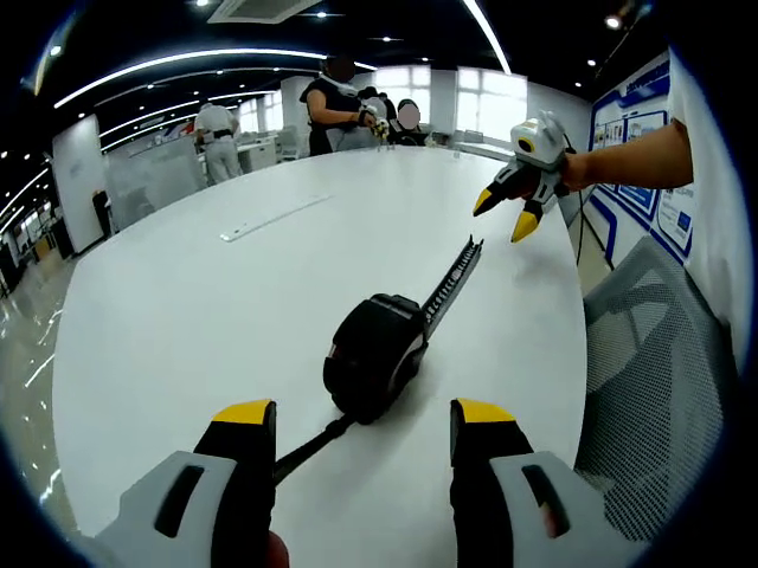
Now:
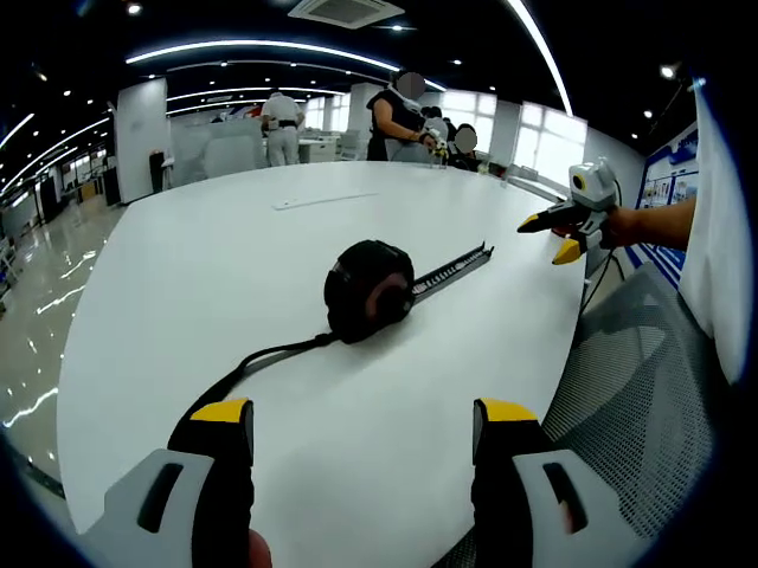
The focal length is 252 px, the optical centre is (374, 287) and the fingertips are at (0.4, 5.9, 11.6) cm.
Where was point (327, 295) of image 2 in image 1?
[329, 382]
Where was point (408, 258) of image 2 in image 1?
[418, 311]
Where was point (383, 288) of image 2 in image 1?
[403, 360]
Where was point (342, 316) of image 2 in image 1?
[355, 399]
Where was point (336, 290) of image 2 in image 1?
[341, 375]
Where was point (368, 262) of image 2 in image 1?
[376, 335]
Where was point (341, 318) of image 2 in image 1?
[354, 402]
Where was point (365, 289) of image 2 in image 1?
[382, 370]
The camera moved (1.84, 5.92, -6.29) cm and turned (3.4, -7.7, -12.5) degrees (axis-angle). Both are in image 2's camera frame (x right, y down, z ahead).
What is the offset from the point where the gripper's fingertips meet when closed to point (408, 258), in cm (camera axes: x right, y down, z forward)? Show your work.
Match in image 1: (418, 311)
Lens distortion: small
Corrected for the turn = (418, 311) rotated by (-3.4, 7.7, 12.5) degrees = (446, 340)
Disparity in y = 340 - 258 = 82 px
Pixels from centre = 340 - 287 = 53 px
Depth = (focal length * move down - pixels from centre * move ahead) / disparity = (252 * 5.92 - 53 * (-6.29)) / 82 = (1491.84 - (-333.37)) / 82 = 1825.21 / 82 = 22.3 cm
Right of the camera = (x - centre x) * depth / focal length = (408 - 374) * 22.3 / 252 = 3.0 cm
Down from the camera = (y - centre y) * depth / focal length = (258 - 287) * 22.3 / 252 = -2.6 cm
From the fingertips = (right, down, depth) - fingertips = (3.0, -2.6, 22.3) - (0.4, 5.9, 11.6) = (2.6, -8.5, 10.7) cm
Would closing now pinch that exact spot? no
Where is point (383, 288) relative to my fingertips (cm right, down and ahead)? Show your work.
Match in image 1: (403, 360)
Lens distortion: small
Corrected for the turn = (403, 360) rotated by (-3.4, 7.7, 12.5) degrees = (420, 387)
Disparity in y = 387 - 288 = 99 px
Pixels from centre = 387 - 287 = 100 px
Depth = (focal length * move down - pixels from centre * move ahead) / disparity = (252 * 5.92 - 100 * (-6.29)) / 99 = (1491.84 - (-629)) / 99 = 2120.84 / 99 = 21.4 cm
Right of the camera = (x - centre x) * depth / focal length = (383 - 374) * 21.4 / 252 = 0.8 cm
Down from the camera = (y - centre y) * depth / focal length = (288 - 287) * 21.4 / 252 = 0.1 cm
From the fingertips = (right, down, depth) - fingertips = (0.8, 0.1, 21.4) - (0.4, 5.9, 11.6) = (0.4, -5.8, 9.8) cm
Would closing now pinch that exact spot? no
